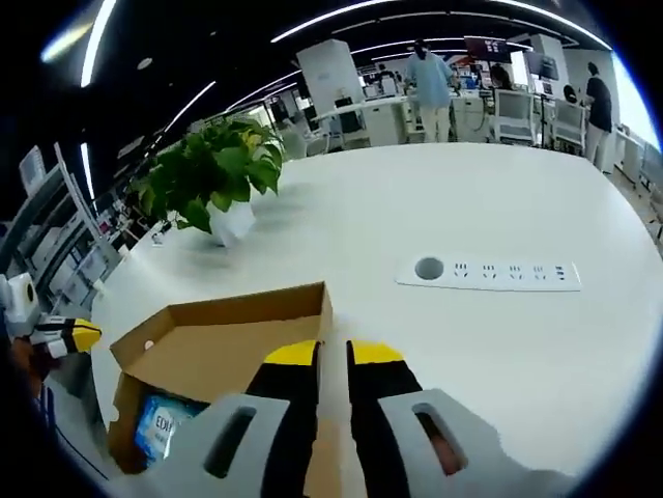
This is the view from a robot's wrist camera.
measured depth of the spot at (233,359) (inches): 9.3
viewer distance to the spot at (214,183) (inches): 15.4
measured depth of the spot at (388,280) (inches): 12.2
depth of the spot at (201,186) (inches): 14.9
